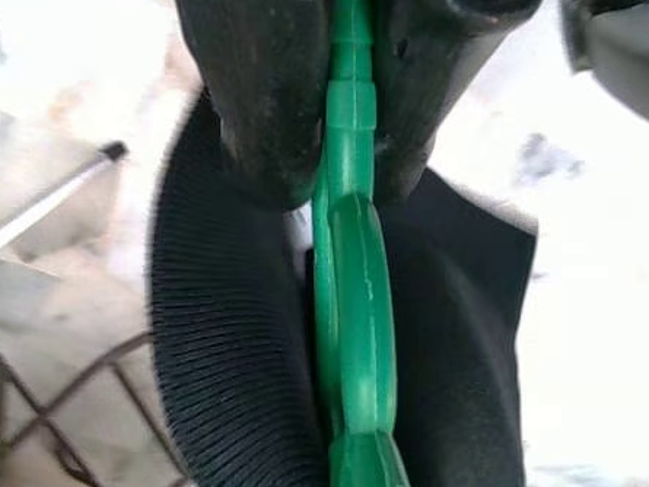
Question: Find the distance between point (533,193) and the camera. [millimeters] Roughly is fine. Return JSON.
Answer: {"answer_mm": 899}

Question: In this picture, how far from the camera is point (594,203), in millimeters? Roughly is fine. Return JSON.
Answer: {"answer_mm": 905}

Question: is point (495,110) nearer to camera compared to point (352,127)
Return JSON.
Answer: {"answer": false}

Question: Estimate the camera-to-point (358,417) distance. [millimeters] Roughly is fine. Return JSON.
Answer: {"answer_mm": 71}

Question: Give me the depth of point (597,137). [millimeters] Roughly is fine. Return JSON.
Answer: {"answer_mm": 844}

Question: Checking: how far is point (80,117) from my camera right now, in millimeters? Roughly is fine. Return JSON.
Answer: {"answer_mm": 880}

